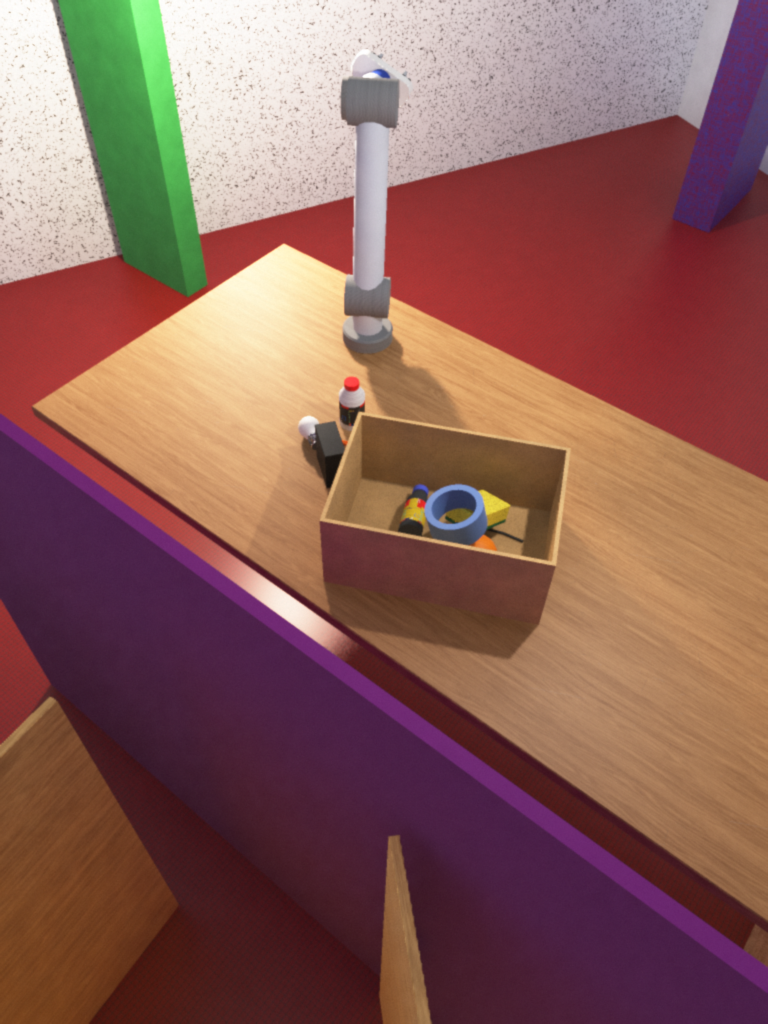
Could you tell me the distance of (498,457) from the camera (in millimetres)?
1531

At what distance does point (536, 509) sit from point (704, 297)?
90.39 inches

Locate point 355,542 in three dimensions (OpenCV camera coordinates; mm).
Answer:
(-47, 50, 1393)

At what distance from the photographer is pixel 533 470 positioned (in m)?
1.535

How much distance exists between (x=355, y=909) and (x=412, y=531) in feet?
2.398

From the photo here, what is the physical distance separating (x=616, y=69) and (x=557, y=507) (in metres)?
3.511

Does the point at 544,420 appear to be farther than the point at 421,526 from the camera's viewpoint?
Yes

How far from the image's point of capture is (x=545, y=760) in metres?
1.297

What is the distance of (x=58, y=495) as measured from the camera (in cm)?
118.8

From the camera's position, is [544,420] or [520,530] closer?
[520,530]

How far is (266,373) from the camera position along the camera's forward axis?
1.849 meters

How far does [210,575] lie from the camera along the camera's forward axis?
1.023 meters

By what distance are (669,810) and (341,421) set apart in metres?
0.937

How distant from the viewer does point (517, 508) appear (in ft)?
5.288

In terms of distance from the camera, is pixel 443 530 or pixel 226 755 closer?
pixel 443 530

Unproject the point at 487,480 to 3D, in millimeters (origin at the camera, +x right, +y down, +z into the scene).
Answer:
(192, -58, 1583)

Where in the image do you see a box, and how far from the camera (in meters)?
(328,450), 1.581 meters

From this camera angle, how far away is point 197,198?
3.585 metres
